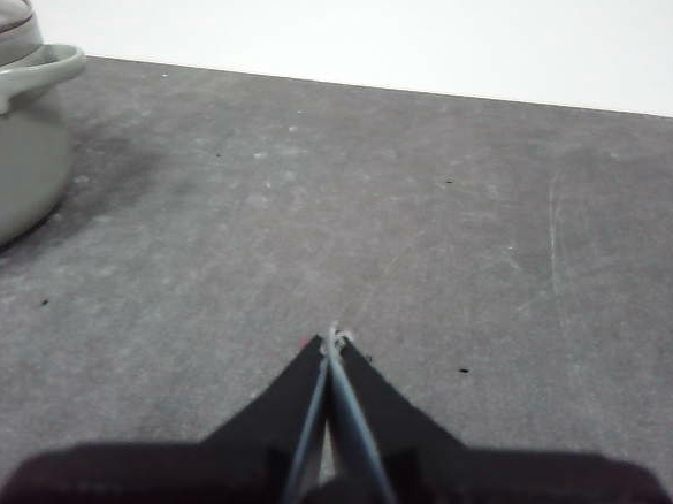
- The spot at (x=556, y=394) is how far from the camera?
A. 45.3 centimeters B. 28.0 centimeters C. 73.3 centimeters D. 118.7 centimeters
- B.
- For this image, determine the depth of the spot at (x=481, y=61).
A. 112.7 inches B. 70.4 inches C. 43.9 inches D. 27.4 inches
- D.
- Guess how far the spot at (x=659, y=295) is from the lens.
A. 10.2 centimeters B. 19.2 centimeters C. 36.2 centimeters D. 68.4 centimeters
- C.
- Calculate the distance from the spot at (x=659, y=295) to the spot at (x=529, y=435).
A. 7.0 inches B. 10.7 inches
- A.
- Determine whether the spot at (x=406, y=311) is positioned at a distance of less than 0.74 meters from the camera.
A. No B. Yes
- B.
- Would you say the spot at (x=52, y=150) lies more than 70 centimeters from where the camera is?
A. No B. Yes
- A.
